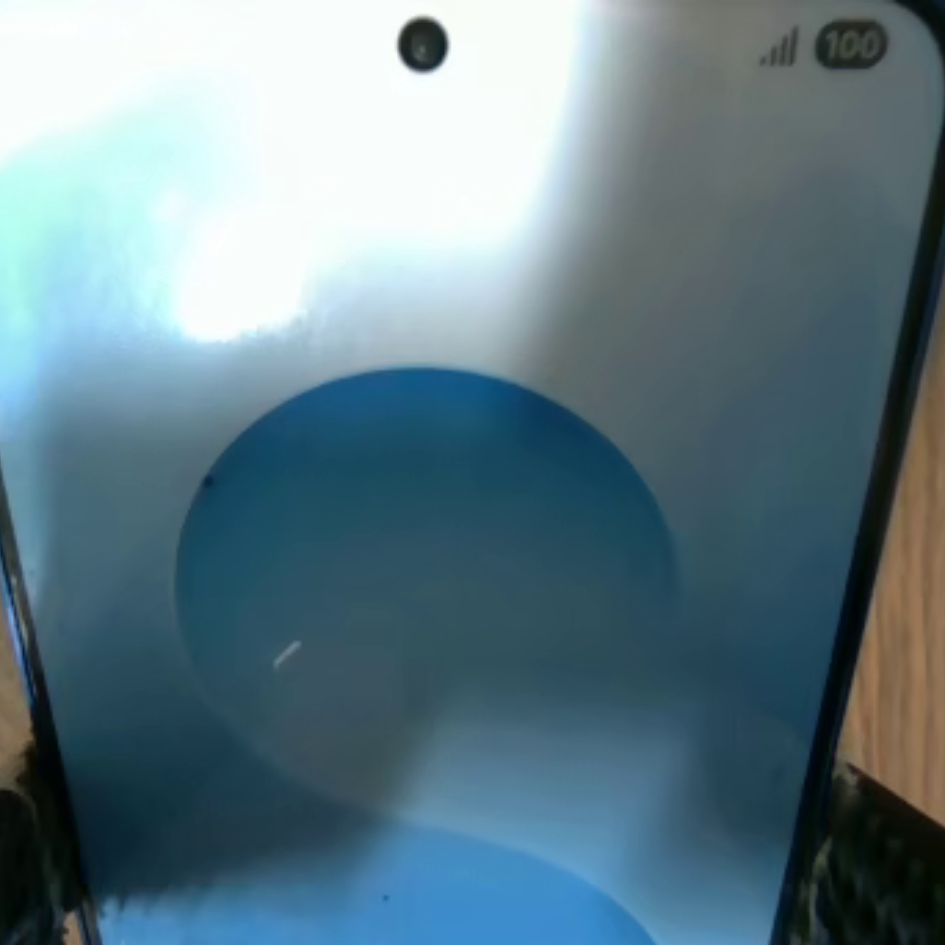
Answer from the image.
**Question:** What's the vertical misalignment between the gripper heading and the phone located at (437, 280), seen in the wrist cam in cm? Just the number. Use signs: + is up.
**Answer:** +5.7

